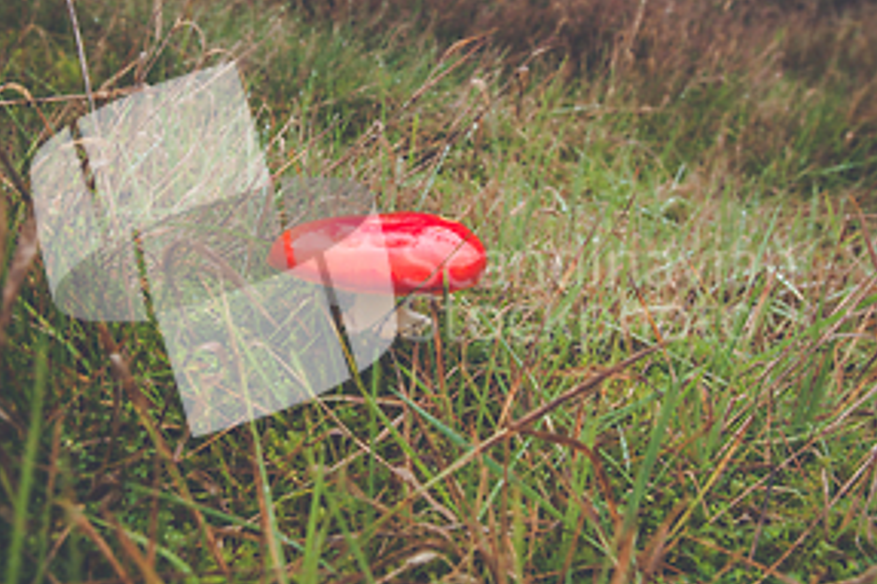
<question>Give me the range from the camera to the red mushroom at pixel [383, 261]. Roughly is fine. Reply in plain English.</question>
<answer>The red mushroom at pixel [383, 261] sits 14 inches from the camera.</answer>
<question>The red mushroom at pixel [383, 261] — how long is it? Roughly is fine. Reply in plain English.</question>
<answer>The longest measurement of the red mushroom at pixel [383, 261] is around 5 inches.</answer>
